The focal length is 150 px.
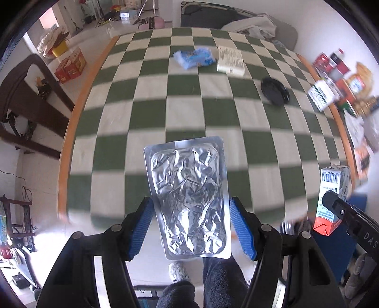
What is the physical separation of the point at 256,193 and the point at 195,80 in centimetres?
28.4

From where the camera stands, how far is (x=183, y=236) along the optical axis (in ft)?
0.34

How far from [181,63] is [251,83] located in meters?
0.19

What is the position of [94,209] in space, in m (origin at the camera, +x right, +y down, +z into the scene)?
(-0.184, 0.094, 0.222)

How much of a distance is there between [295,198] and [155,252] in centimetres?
93.9

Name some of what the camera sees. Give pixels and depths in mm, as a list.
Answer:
- black lid (274, 91): 311 mm
- checkered table (147, 113): 281 mm

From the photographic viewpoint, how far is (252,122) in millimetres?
289

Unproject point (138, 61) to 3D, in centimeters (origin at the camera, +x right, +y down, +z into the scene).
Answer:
(-15.1, -28.6, 32.9)

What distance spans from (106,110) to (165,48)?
273 millimetres

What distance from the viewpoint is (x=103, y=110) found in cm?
27.9

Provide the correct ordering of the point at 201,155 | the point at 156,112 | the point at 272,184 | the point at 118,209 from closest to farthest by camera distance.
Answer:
the point at 201,155 → the point at 118,209 → the point at 272,184 → the point at 156,112

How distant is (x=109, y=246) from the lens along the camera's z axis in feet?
0.17

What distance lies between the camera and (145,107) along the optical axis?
11.21 inches

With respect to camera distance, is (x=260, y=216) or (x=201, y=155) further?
(x=260, y=216)

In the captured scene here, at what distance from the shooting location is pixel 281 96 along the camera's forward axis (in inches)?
12.18

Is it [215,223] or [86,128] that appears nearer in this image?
[215,223]

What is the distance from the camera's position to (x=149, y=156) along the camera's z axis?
10.7 cm

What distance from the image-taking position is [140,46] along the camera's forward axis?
0.35m
